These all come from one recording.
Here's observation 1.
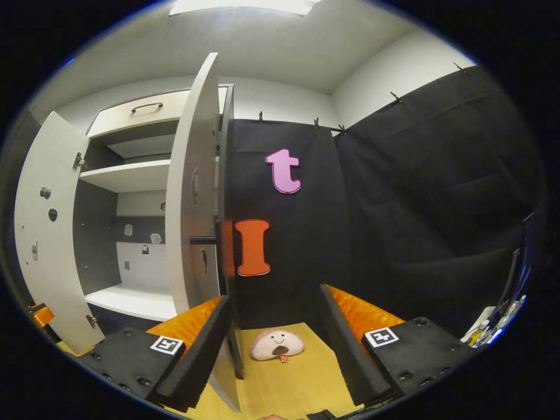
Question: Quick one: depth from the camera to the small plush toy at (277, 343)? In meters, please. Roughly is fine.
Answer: 0.58 m

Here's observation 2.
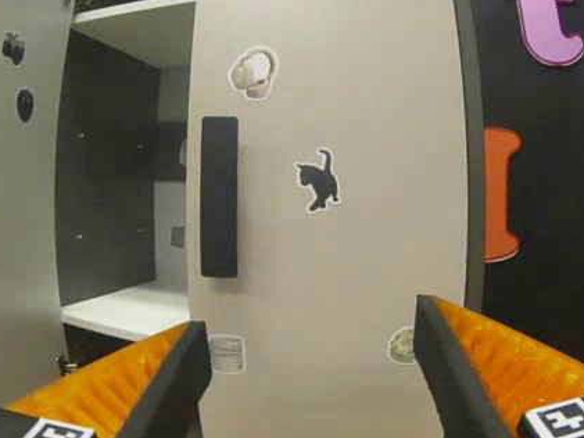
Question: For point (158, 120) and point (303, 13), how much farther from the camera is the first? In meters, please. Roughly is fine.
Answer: 0.44 m

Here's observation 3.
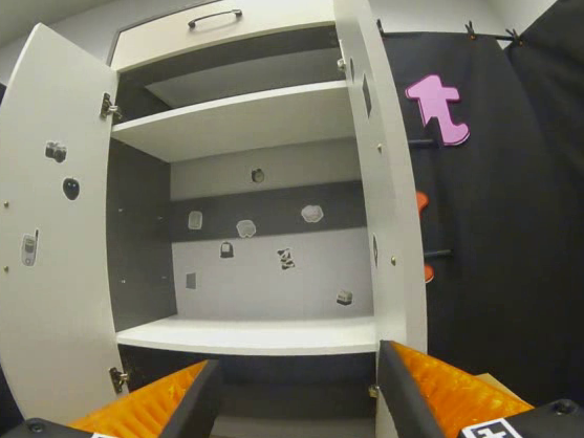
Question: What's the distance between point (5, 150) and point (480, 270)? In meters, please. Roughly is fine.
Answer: 1.18 m

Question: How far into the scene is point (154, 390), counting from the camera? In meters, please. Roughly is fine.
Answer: 0.11 m

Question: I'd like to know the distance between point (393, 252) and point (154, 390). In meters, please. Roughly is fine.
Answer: 0.20 m

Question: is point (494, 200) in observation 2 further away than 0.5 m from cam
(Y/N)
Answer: Y

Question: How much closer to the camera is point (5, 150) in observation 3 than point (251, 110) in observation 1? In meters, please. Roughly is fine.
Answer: 1.19 m

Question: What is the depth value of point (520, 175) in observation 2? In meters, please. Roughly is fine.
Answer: 0.87 m

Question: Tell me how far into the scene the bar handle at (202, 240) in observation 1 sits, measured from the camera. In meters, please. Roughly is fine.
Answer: 0.18 m

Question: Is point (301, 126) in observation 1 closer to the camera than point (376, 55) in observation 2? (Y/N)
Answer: N

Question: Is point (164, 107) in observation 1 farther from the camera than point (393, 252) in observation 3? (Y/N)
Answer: Y

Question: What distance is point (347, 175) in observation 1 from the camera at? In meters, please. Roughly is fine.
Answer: 1.10 m

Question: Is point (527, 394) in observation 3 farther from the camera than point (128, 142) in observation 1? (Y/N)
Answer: Y

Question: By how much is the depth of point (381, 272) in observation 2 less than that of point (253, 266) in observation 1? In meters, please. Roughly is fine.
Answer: 0.50 m

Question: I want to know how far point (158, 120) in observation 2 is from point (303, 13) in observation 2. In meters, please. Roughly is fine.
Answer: 0.53 m

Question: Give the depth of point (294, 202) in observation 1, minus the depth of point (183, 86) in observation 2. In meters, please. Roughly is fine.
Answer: 0.19 m

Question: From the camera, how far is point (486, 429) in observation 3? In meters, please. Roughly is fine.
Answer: 0.06 m

